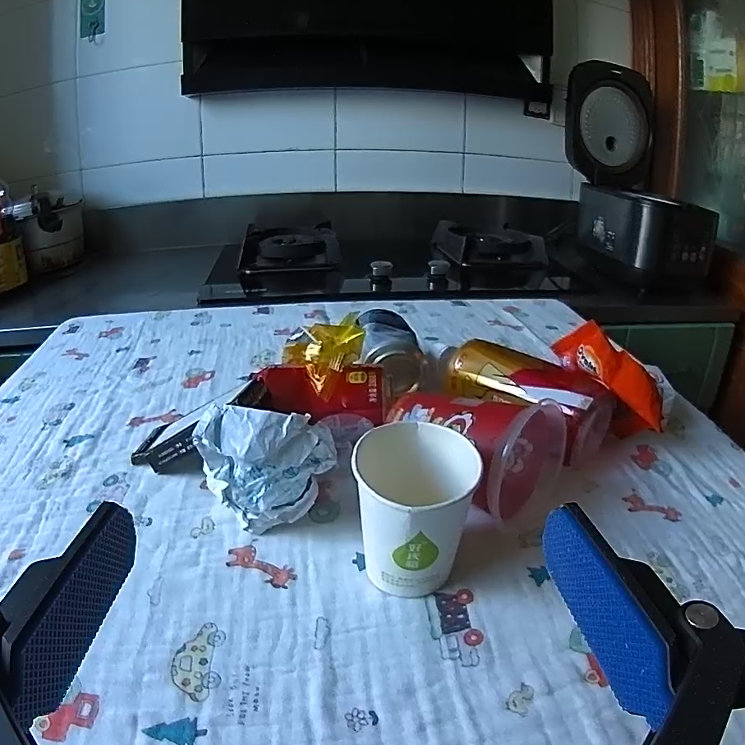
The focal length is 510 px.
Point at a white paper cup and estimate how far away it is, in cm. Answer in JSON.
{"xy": [419, 473], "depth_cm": 28.9}
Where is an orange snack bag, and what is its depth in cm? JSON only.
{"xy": [588, 351], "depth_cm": 36.2}
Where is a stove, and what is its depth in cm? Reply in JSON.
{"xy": [278, 262], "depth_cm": 96.3}
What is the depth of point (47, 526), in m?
0.313
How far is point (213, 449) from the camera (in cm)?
28.8
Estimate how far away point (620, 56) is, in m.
1.059
